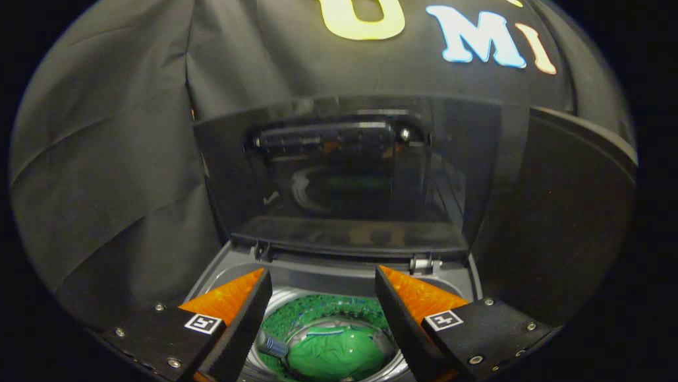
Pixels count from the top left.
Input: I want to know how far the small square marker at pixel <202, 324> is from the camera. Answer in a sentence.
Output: Measured from the camera, the small square marker at pixel <202, 324> is 5.9 centimetres away.
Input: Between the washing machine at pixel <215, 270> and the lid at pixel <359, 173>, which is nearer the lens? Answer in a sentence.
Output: Between the lid at pixel <359, 173> and the washing machine at pixel <215, 270>, the lens is nearest to the lid.
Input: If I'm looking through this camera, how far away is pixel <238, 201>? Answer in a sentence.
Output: Along the camera's viewing axis, pixel <238, 201> is 26.5 centimetres out.
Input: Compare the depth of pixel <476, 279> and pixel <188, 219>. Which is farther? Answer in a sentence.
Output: Of the pair pixel <476, 279> and pixel <188, 219>, the one farther out is pixel <188, 219>.
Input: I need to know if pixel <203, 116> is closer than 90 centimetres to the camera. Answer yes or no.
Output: Yes.
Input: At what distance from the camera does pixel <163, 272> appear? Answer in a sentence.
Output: The camera sees pixel <163, 272> at a depth of 45.6 centimetres.
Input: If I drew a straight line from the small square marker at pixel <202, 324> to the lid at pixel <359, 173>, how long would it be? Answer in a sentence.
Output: Measured in 3D, the distance from the small square marker at pixel <202, 324> to the lid at pixel <359, 173> is 19.5 centimetres.
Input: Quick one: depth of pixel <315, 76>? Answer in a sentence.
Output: The camera is separated from pixel <315, 76> by 58.2 centimetres.
